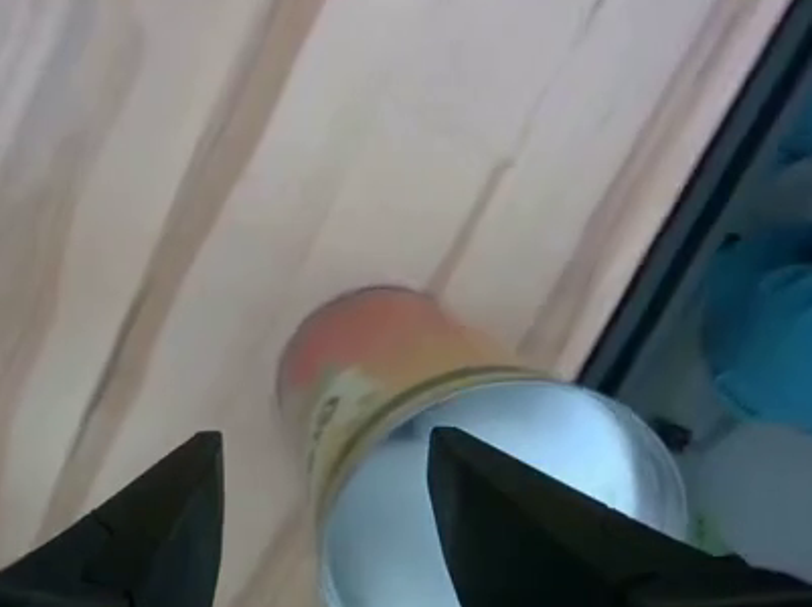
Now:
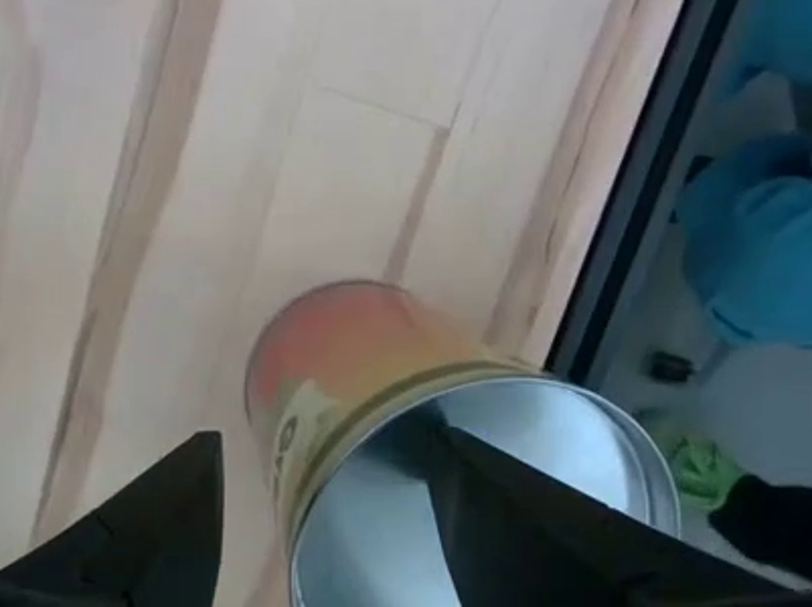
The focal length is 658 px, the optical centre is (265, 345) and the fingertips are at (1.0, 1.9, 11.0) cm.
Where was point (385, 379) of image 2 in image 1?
[424, 371]
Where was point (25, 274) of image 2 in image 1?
[92, 237]
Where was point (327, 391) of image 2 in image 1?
[369, 376]
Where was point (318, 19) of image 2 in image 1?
[406, 40]
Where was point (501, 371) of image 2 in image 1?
[533, 375]
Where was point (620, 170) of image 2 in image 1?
[660, 232]
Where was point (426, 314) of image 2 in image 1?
[463, 325]
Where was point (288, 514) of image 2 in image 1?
[322, 486]
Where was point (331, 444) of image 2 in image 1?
[370, 425]
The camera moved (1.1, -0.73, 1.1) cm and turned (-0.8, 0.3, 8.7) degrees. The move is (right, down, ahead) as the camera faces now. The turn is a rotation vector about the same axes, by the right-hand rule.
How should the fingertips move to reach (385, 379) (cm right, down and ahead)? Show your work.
In image 1: (424, 371)
Lens distortion: small
Without the rotation = (424, 371) rotated by (0.8, -0.3, -8.7) degrees = (422, 338)
Shift in y = 338 - 379 = -41 px
Pixels from centre = 338 - 345 = -7 px
Depth = (focal length * move down - pixels from centre * move ahead) / shift = (658 * (-0.73) - (-7) * 1.1) / (-41) = (-480.34 - (-7.7)) / (-41) = -472.64 / (-41) = 11.5 cm
Right of the camera = (x - centre x) * depth / focal length = (385 - 265) * 11.5 / 658 = 2.1 cm
Down from the camera = (y - centre y) * depth / focal length = (379 - 345) * 11.5 / 658 = 0.6 cm
Offset = (right, down, depth) - fingertips = (2.1, 0.6, 11.5) - (1.0, 1.9, 11.0) = (1.1, -1.3, 0.5) cm
Between the fingers? maybe
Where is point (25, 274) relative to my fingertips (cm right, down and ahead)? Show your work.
In image 1: (92, 237)
Lens distortion: small
Without the rotation = (92, 237) rotated by (0.8, -0.3, -8.7) degrees = (73, 255)
Shift in x = 73 - 25 = 48 px
Pixels from centre = 73 - 265 = -192 px
Depth = (focal length * move right - pixels from centre * move ahead) / shift = (658 * 1.1 - (-192) * 1.1) / 48 = (723.8 - (-211.2)) / 48 = 935 / 48 = 19.5 cm
Right of the camera = (x - centre x) * depth / focal length = (25 - 265) * 19.5 / 658 = -7.1 cm
Down from the camera = (y - centre y) * depth / focal length = (274 - 345) * 19.5 / 658 = -2.1 cm
Offset = (right, down, depth) - fingertips = (-7.1, -2.1, 19.5) - (1.0, 1.9, 11.0) = (-8.1, -4.0, 8.5) cm
Between the fingers? no
